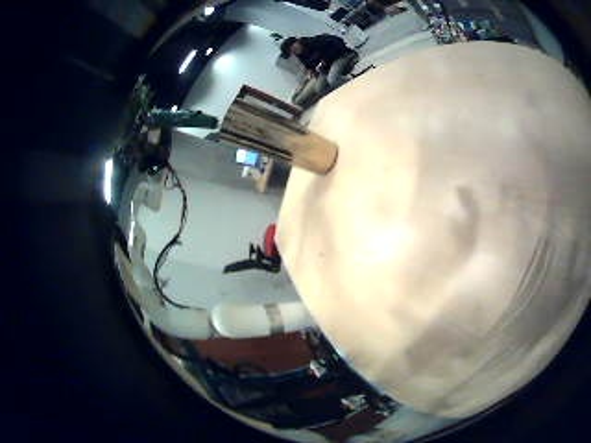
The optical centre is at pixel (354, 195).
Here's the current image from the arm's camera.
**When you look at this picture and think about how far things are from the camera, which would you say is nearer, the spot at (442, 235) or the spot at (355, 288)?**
The spot at (442, 235), by the look of it.

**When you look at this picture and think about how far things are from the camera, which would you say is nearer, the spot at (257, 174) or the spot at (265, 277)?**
The spot at (257, 174), by the look of it.

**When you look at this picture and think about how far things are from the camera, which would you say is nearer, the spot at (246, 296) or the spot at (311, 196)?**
The spot at (311, 196), by the look of it.

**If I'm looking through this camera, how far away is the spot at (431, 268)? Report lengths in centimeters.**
Estimated at 14.1 cm.

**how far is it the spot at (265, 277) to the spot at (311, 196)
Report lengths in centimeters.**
Looks like 217.6 cm.

